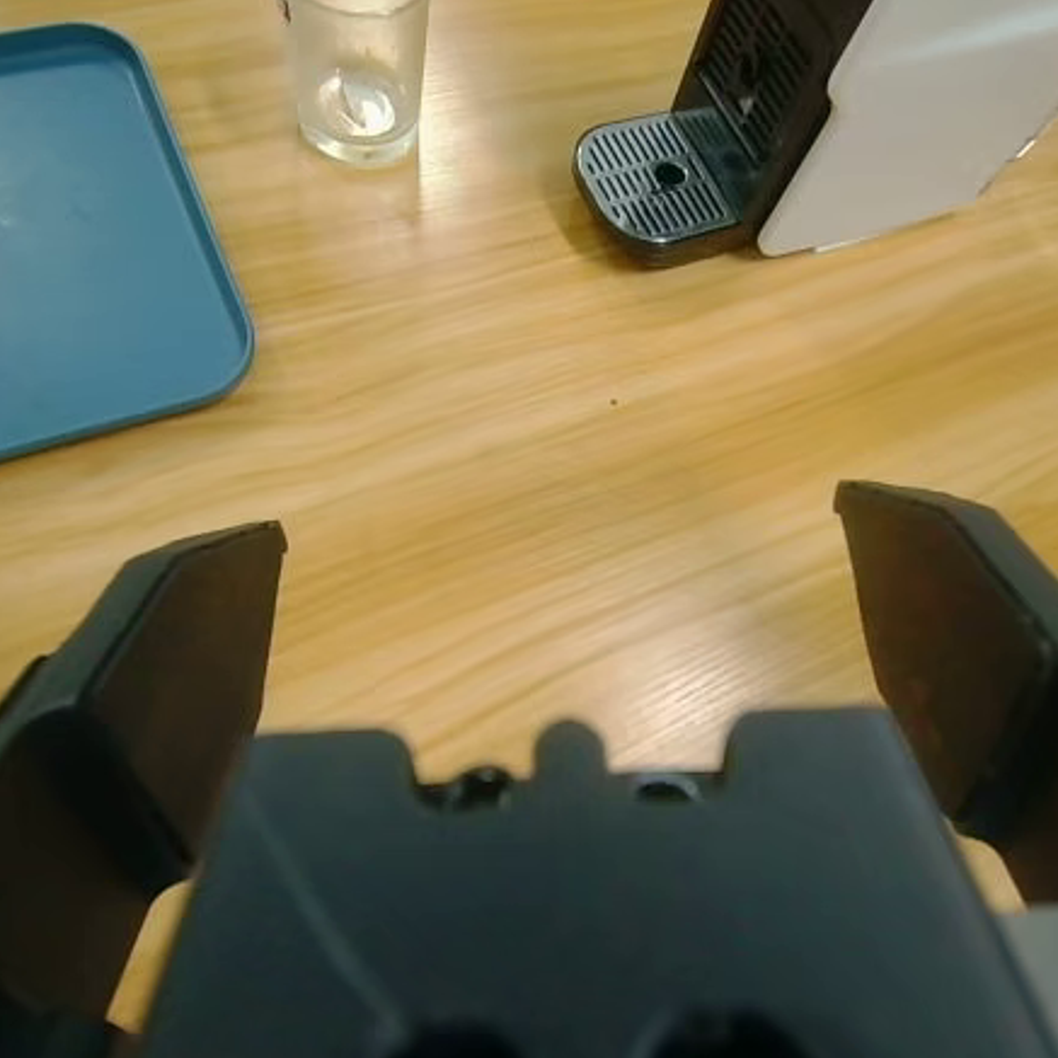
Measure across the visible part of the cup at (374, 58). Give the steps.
Physical size: about 6.4 cm
Edges: (291, 58), (424, 58)
Apparent size = 424 - 291 = 133 px
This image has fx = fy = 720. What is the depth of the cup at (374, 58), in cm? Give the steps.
Depth = focal length * physical size / apparent size = 720 * 6.4 / 133 = 34.6 cm
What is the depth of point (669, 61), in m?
0.470
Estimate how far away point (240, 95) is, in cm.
39.3
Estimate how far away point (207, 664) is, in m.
0.095
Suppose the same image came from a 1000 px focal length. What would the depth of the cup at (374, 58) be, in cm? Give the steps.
Depth = focal length * physical size / apparent size = 1000 * 6.4 / 133 = 48.1 cm
